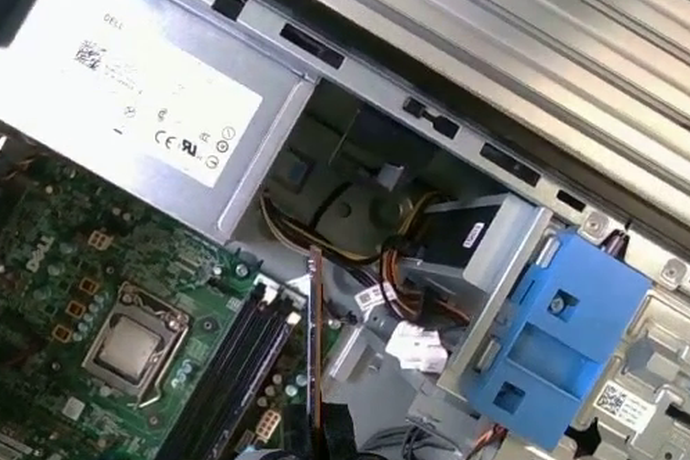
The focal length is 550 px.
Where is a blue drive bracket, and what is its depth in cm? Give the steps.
Pixel: (570, 309)
Endpoints: (502, 424), (605, 253)
Apparent size = √((605 - 502)² + (424 - 253)²) = 200 px
Physical size ≈ 8.1 cm
Distance from the camera = focal length · physical size / apparent size = 550 · 8.1 / 200 = 22.3 cm
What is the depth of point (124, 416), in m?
0.372
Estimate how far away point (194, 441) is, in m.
0.368
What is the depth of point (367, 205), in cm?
38.1
